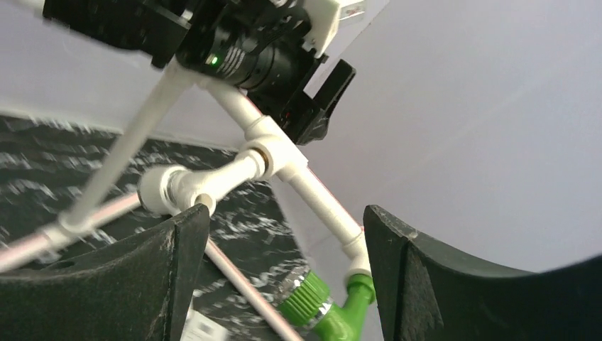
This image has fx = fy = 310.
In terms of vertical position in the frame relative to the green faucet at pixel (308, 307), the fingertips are further up.
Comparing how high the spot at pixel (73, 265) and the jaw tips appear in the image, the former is lower.
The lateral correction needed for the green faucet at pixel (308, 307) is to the right.
